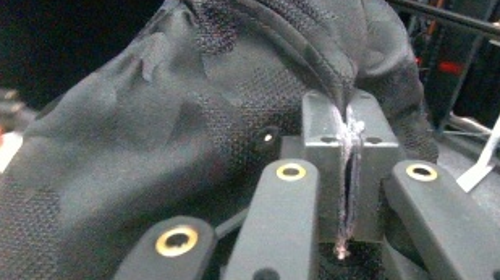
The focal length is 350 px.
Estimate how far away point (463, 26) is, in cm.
108.4
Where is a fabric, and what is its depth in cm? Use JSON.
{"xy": [269, 29], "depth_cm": 12.1}
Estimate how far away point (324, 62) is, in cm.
11.6
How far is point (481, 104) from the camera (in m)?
2.075
